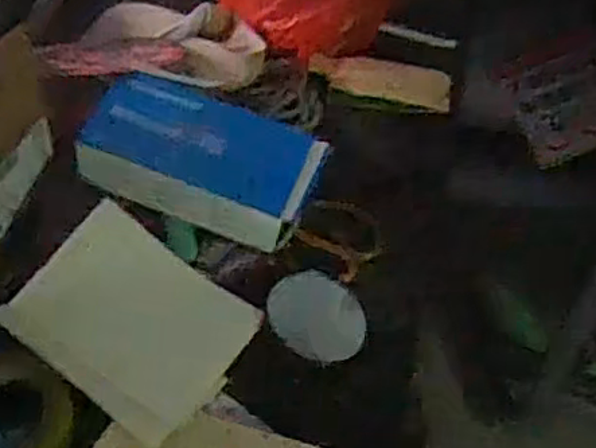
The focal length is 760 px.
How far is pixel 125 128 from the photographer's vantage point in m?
0.750

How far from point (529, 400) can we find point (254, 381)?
898 mm

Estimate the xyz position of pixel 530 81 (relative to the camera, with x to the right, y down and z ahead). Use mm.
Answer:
(436, -265, 1466)

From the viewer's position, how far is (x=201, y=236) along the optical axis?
78.3 centimetres

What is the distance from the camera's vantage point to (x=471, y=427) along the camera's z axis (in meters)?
1.453

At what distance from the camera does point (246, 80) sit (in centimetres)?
90.2

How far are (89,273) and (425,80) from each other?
0.472 meters

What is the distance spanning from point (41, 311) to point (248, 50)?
40.6 cm

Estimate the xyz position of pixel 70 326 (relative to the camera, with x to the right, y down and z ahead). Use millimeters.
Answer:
(-209, 94, 680)

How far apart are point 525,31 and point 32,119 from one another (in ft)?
3.281

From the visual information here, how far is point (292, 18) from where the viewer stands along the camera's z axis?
2.976ft

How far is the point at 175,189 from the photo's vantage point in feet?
2.502

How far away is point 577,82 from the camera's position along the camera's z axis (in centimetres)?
141.6

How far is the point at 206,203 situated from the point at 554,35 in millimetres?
922

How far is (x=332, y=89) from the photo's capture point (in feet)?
3.034

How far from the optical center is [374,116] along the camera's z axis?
2.969 ft

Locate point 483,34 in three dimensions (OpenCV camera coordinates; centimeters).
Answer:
(35.0, -35.7, 148.4)
